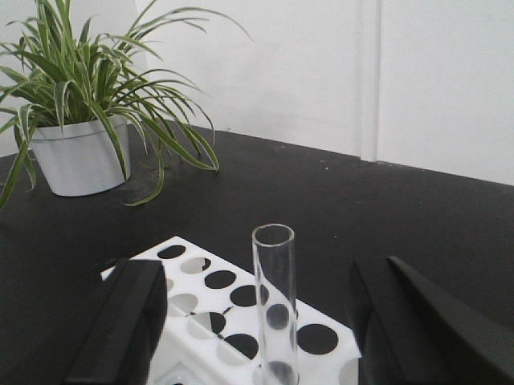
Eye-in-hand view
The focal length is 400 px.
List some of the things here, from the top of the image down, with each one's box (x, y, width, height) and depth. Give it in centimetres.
- green potted plant: [0, 0, 244, 209], 61.5 cm
- white test tube rack: [132, 237, 228, 148], 23.4 cm

